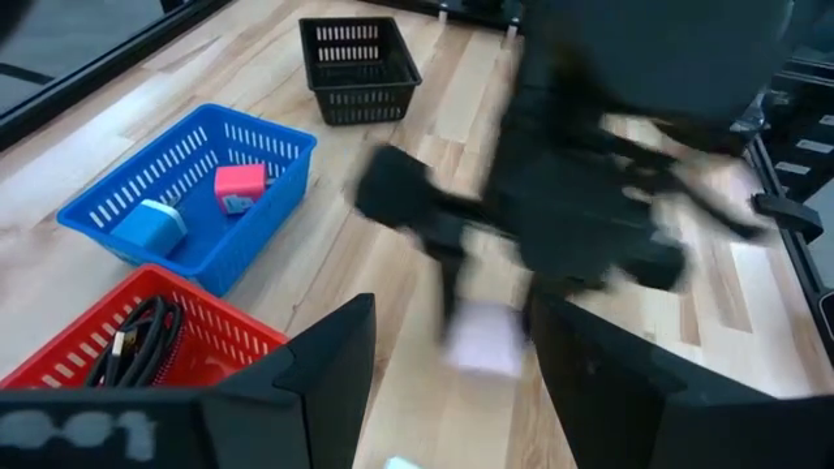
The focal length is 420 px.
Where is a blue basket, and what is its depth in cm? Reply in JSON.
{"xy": [196, 196], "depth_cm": 37.1}
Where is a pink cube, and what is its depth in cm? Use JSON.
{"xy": [240, 186], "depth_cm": 34.1}
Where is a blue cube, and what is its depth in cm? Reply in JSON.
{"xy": [149, 224], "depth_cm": 30.7}
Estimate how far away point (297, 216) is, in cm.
36.8
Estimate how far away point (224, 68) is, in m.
0.513
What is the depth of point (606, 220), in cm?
16.7
